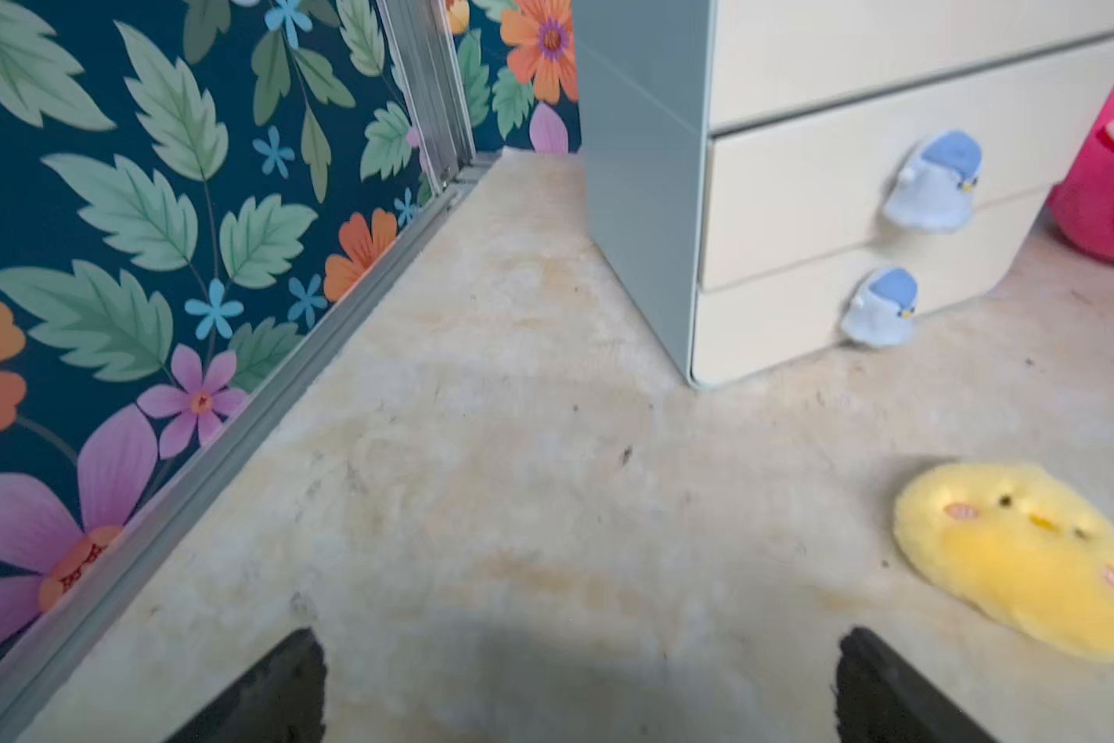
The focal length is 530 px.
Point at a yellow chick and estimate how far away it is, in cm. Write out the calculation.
Location: (1001, 537)
Endpoints: (999, 621), (1075, 493)
Size in pixels = √((1075 - 999)² + (621 - 493)²) = 149 px
Real size ≈ 4.5 cm
Distance from the camera = focal length × real size / size in pixels = 530 × 4.5 / 149 = 16.0 cm
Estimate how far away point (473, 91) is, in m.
0.48
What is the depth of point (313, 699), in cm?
9.1
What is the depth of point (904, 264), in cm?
22.5
